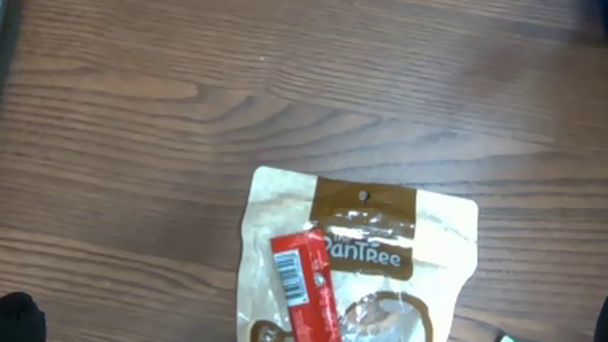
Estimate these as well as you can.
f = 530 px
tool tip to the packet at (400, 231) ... 25.5 cm
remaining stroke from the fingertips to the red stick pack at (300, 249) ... 19.2 cm
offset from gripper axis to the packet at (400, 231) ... right 5.8 cm, down 13.3 cm
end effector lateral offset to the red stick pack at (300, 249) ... left 0.7 cm
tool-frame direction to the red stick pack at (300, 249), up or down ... down
